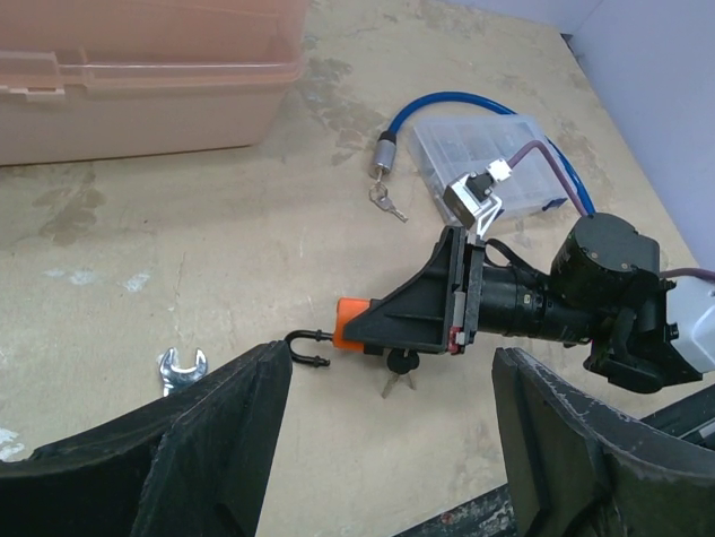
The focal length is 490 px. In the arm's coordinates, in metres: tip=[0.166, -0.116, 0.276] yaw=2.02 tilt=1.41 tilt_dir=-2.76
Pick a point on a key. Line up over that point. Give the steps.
Key: at (377, 191)
Where the gripper would land: (252, 482)
Error right in the picture ~ 0.081 m
Error up in the picture ~ 0.304 m
Picture right, in the arm's axes = (cos(yaw), sin(yaw)) = (cos(2.02), sin(2.02)) = (-0.434, 0.901)
Picture up, in the arm's axes = (-sin(yaw), cos(yaw)) = (-0.901, -0.434)
Move = error right * picture right + error up * picture up = 0.081 * (-0.434, 0.901) + 0.304 * (-0.901, -0.434) = (-0.309, -0.059) m
New position = tip + move = (0.166, -0.116) + (-0.309, -0.059) = (-0.143, -0.175) m
Distance to move = sqrt((-0.309)**2 + (-0.059)**2) = 0.315 m
Lined up already (within 0.02 m)? 0.315 >= 0.02, so no
